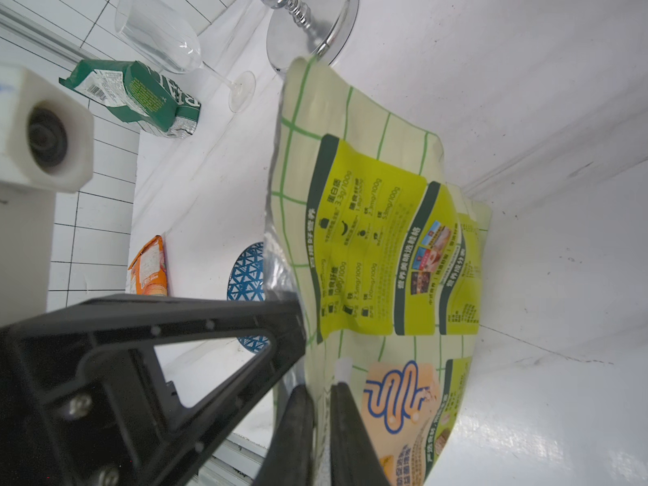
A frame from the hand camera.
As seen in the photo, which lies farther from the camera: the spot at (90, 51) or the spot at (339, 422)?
the spot at (90, 51)

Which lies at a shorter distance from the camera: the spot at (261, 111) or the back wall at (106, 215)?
the spot at (261, 111)

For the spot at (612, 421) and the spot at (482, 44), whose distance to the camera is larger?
the spot at (482, 44)

